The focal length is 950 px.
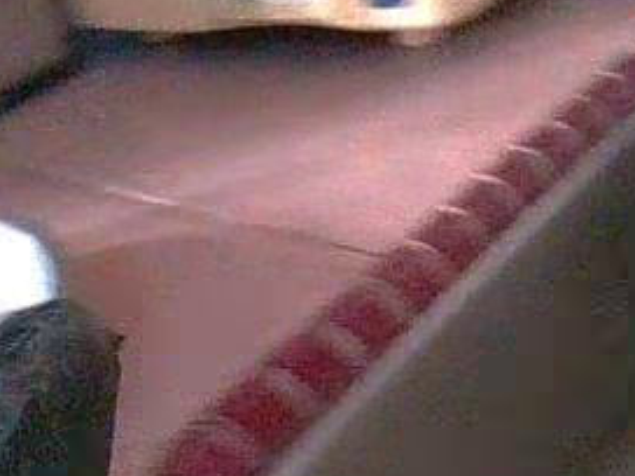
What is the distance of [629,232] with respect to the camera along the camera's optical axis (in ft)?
1.016

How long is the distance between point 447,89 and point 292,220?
90mm

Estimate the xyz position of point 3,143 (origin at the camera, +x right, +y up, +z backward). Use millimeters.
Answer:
(-133, 40, -399)

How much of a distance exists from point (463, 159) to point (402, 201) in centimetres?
2.8

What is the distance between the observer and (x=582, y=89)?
309 mm

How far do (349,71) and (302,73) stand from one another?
0.021 m

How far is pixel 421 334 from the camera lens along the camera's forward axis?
236mm

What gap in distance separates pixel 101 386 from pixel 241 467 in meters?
0.113

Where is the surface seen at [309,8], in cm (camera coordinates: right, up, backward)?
(-0.3, 8.5, -35.3)

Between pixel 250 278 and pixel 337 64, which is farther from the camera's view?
pixel 337 64

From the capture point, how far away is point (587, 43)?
1.116ft

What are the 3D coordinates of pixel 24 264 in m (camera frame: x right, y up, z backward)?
(-0.073, -0.007, -0.234)

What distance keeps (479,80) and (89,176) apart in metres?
0.145

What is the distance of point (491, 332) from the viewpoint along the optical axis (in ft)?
0.847

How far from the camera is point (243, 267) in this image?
10.29 inches

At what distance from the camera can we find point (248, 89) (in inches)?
14.99

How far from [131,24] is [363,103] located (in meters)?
0.135

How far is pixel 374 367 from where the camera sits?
225mm

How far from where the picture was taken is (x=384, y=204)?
27.5 cm

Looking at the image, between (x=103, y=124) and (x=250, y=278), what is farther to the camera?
(x=103, y=124)
